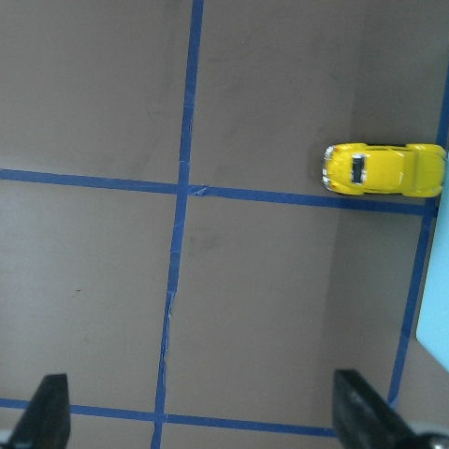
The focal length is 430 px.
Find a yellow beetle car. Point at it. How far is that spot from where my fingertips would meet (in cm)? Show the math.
Where the fingertips would meet: pixel (198, 384), depth ~ 16.0 cm
Yellow beetle car: pixel (357, 168), depth ~ 38.2 cm
Forward = object depth - fingertip depth = 38.2 - 16.0 = 22.2 cm
Right of the fingertips ~ 15.6 cm
Down from the fingertips ~ -10.7 cm
Distance = sqrt(forward**2 + right**2 + down**2) = sqrt(22.2**2 + 15.6**2 + (-10.7)**2) = 29.2 cm
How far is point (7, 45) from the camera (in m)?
0.397
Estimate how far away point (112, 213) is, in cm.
42.2
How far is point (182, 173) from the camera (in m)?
0.414
